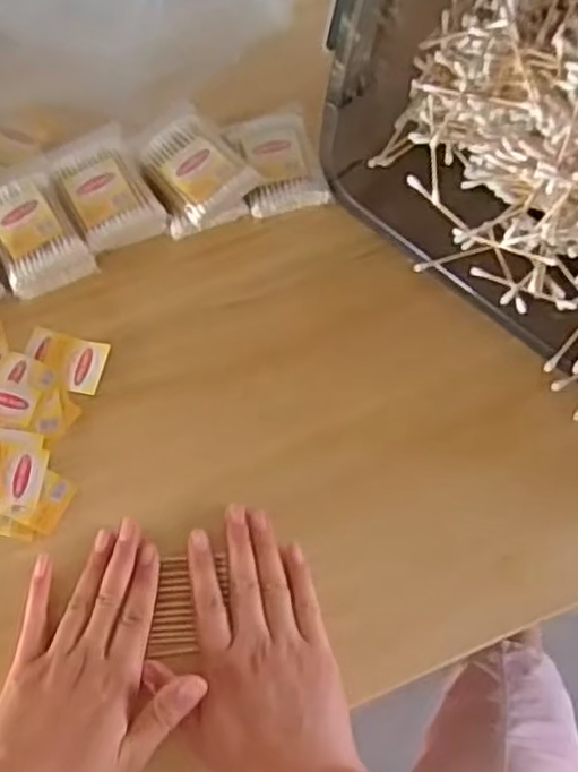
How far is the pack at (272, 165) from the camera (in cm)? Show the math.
Endpoints: (264, 115), (292, 212)
True size ~ 7.4 cm
Apparent size = sqrt((292 - 264)**2 + (212 - 115)**2) = 101 px
Focal length ~ 790 px
Distance = focal length * true size / apparent size = 790 * 7.4 / 101 = 57.9 cm
